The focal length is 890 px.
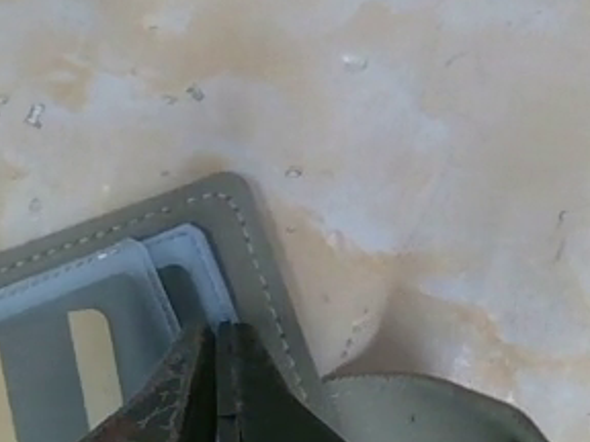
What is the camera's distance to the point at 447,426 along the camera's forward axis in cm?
16.1

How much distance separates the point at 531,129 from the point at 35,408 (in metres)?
0.101

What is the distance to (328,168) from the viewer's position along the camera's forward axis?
15.9 cm

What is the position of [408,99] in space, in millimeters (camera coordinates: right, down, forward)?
(20, -22, 159)

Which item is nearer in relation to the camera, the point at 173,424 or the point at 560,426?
the point at 173,424

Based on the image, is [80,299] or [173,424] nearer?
[173,424]

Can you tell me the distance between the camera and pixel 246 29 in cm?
15.6

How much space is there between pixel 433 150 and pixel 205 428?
78mm

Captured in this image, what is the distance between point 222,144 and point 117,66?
0.023 metres

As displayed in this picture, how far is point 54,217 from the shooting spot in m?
0.156

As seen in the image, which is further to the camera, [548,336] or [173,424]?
[548,336]

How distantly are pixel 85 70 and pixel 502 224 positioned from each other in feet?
0.260

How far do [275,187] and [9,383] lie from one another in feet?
0.193

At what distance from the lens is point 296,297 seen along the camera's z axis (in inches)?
6.28

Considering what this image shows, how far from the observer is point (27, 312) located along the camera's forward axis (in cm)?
15.4

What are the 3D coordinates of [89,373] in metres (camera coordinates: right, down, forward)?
(-0.037, 0.027, 0.156)

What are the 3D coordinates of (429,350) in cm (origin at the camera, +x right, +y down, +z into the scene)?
(2.4, 2.3, 16.2)

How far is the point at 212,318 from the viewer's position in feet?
0.517

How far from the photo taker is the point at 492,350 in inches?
6.40

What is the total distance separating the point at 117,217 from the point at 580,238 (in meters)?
0.083

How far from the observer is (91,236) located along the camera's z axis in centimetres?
15.6
